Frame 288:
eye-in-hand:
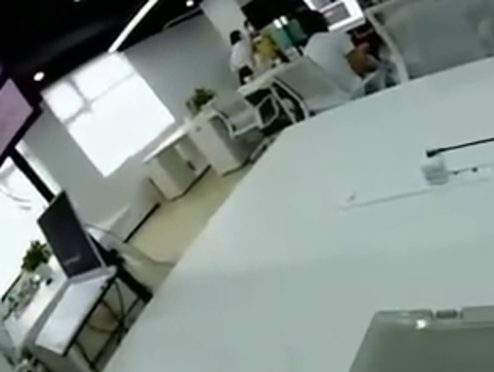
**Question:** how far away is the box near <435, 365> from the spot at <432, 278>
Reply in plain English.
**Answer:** The straight-line distance between the spot at <432, 278> and the box near <435, 365> is 13.8 cm.

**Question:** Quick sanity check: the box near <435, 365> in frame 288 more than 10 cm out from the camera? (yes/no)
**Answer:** Yes.

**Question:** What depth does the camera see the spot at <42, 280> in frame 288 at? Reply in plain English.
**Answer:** The camera depth at the spot at <42, 280> in frame 288 is 282.6 cm.

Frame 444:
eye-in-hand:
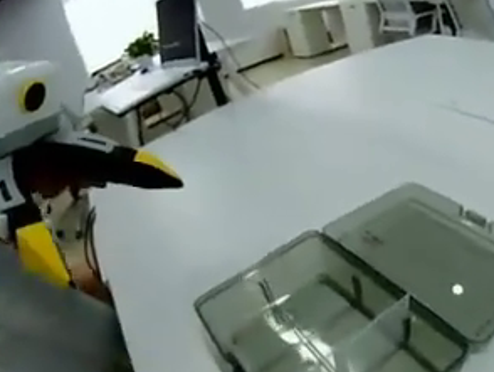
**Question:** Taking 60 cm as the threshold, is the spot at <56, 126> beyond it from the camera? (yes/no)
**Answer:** No.

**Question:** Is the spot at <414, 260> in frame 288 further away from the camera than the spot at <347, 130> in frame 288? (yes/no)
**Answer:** No.

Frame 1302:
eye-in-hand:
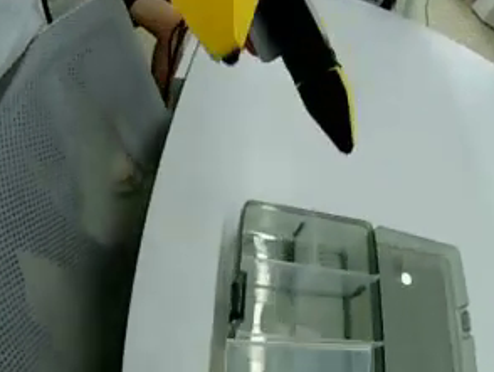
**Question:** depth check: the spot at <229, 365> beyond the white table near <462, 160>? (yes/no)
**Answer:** No.

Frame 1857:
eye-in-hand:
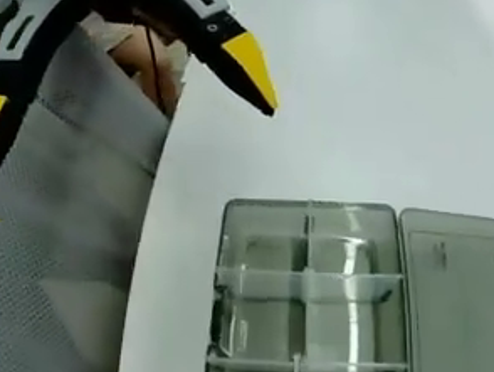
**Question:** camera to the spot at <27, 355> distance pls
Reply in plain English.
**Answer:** Looking through the camera, the spot at <27, 355> is about 19.2 cm away.

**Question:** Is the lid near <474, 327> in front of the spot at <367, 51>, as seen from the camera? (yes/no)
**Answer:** Yes.

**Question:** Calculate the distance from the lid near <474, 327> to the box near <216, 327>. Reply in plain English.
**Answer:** The direct distance between the lid near <474, 327> and the box near <216, 327> works out to 17.5 cm.

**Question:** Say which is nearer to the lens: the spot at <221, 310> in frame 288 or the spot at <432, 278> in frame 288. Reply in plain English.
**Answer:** Between the spot at <221, 310> in frame 288 and the spot at <432, 278> in frame 288, the one closer to the camera is the spot at <432, 278> in frame 288.

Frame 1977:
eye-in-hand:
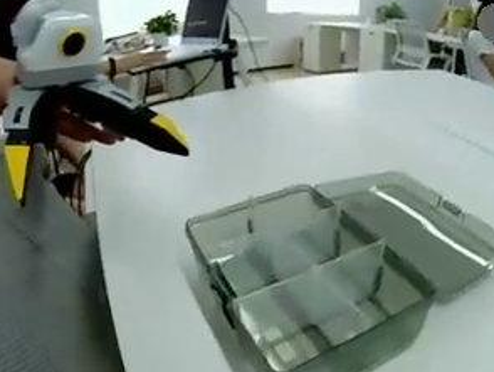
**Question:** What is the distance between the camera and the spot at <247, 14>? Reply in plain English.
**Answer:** Along the camera's viewing axis, the spot at <247, 14> is 484.7 cm out.

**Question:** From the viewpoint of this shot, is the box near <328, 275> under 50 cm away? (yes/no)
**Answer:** Yes.

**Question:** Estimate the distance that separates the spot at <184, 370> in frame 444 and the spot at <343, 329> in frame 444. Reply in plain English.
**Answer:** Going straight from the spot at <184, 370> in frame 444 to the spot at <343, 329> in frame 444 covers 13.6 cm.

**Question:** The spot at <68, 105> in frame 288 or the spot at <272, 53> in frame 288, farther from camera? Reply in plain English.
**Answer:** Between the spot at <68, 105> in frame 288 and the spot at <272, 53> in frame 288, the object deeper in the scene is the spot at <68, 105> in frame 288.

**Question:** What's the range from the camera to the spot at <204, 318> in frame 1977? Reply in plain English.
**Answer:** The spot at <204, 318> in frame 1977 sits 25.3 cm from the camera.

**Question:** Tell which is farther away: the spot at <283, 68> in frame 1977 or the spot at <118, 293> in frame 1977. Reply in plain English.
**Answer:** For the spot at <283, 68> in frame 1977 versus the spot at <118, 293> in frame 1977, the deeper object is the spot at <283, 68> in frame 1977.

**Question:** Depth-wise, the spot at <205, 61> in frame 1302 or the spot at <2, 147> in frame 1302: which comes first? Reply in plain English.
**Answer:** Measured from the camera, the closer of the spot at <205, 61> in frame 1302 and the spot at <2, 147> in frame 1302 is the spot at <2, 147> in frame 1302.

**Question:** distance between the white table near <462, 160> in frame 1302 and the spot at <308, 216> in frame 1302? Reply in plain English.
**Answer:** distance from the white table near <462, 160> in frame 1302 to the spot at <308, 216> in frame 1302 is roughly 32.9 cm

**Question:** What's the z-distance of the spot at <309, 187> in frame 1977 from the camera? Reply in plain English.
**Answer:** The spot at <309, 187> in frame 1977 sits 31.9 cm from the camera.

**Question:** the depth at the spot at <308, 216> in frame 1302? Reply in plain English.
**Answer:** Looking through the camera, the spot at <308, 216> in frame 1302 is about 29.7 cm away.

